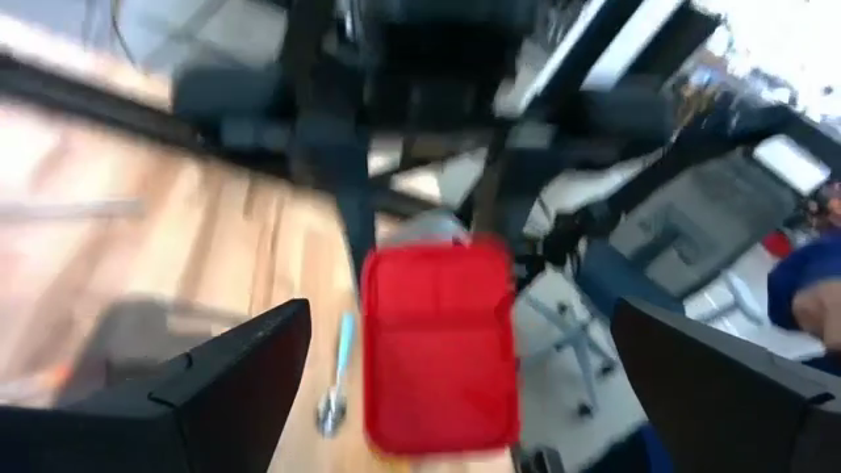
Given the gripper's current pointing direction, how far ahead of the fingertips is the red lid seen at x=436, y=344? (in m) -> About 0.014 m.
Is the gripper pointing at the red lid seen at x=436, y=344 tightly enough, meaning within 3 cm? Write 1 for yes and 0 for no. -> 1
